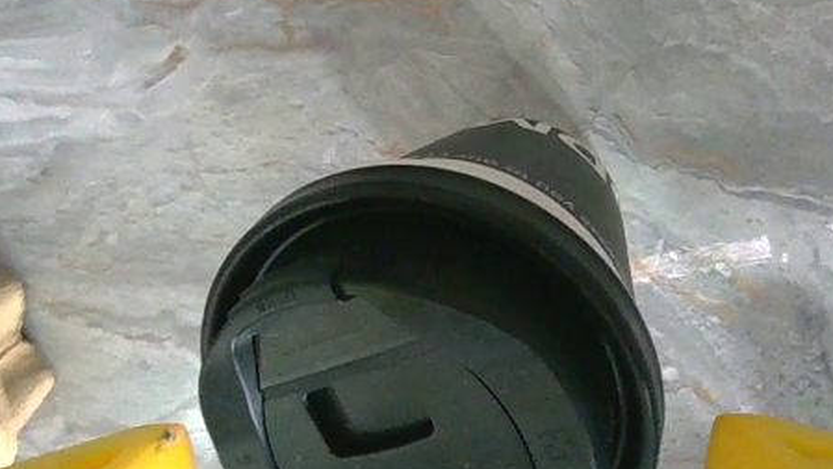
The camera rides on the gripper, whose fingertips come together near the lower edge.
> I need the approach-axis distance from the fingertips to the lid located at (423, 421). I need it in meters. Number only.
0.022
